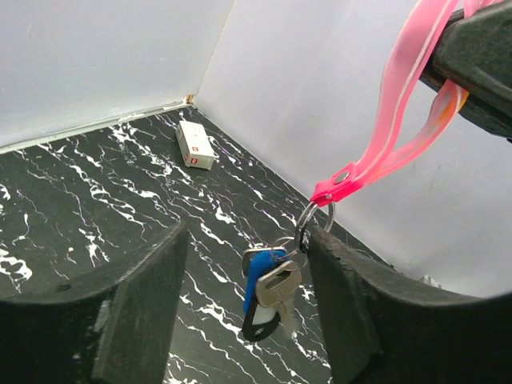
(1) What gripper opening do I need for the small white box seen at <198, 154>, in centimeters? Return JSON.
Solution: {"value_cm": 6.1}
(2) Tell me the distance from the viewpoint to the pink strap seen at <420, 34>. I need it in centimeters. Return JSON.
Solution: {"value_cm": 9.9}
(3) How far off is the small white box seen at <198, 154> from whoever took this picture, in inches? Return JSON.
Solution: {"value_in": 24.5}
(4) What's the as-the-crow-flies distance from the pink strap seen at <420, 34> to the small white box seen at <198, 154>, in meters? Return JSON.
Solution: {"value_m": 0.548}
